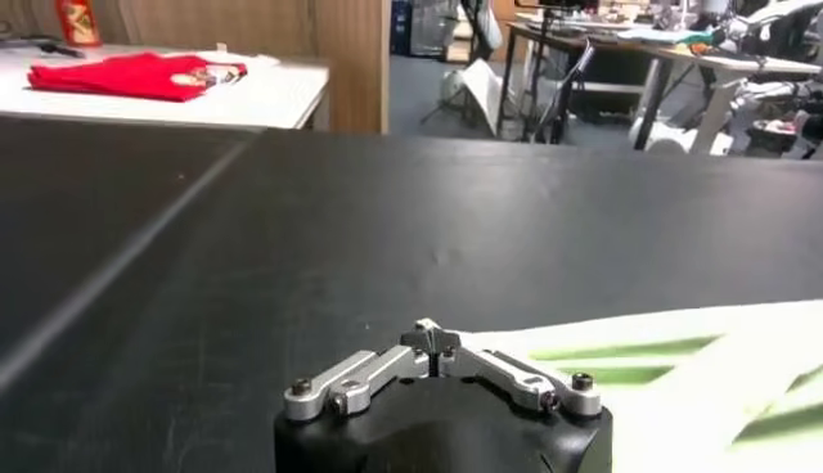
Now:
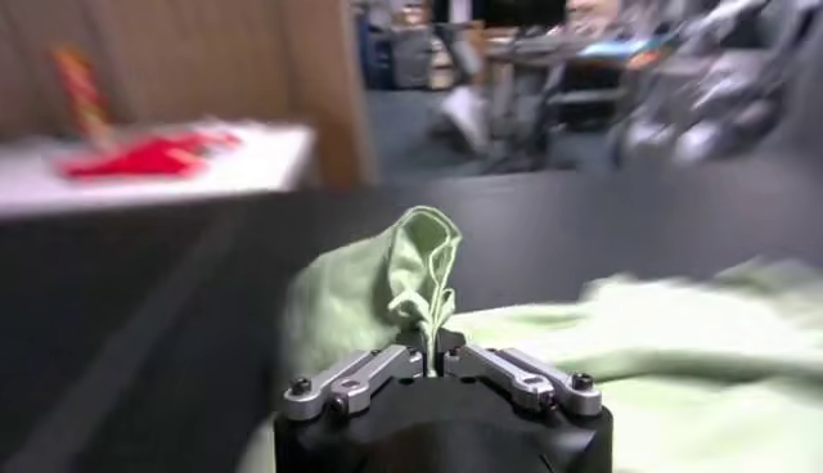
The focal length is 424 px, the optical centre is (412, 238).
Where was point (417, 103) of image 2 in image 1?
[431, 72]
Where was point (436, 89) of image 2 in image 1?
[451, 61]
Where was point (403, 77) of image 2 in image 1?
[418, 44]
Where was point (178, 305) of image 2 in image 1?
[149, 246]
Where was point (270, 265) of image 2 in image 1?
[272, 211]
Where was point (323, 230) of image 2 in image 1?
[338, 179]
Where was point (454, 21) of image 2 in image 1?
out of view
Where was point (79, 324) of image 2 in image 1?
[16, 255]
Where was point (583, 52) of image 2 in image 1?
[622, 34]
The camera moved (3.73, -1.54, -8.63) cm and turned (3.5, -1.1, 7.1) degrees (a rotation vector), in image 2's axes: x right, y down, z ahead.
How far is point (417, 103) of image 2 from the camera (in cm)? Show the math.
Same point in image 1: (431, 72)
Lens distortion: small
Without the rotation = (431, 72) rotated by (-3.5, 1.1, -7.1) degrees = (420, 100)
Parallax in x = 420 - 417 = 3 px, too small to triangulate
Estimated depth ≈ 511.4 cm
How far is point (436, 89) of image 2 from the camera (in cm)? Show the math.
Same point in image 1: (451, 61)
Lens distortion: small
Without the rotation = (451, 61) rotated by (-3.5, 1.1, -7.1) degrees = (438, 87)
Parallax in x = 438 - 436 = 2 px, too small to triangulate
Estimated depth ≈ 570.0 cm
